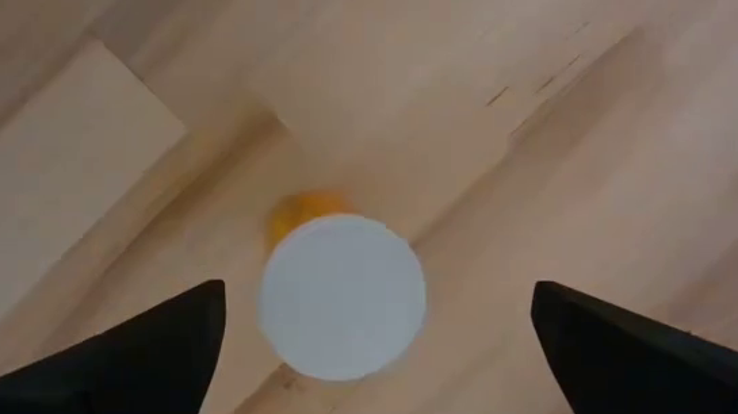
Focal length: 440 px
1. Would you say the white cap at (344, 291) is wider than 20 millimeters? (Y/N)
Y
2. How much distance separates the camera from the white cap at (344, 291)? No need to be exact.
I'd say 4 inches.
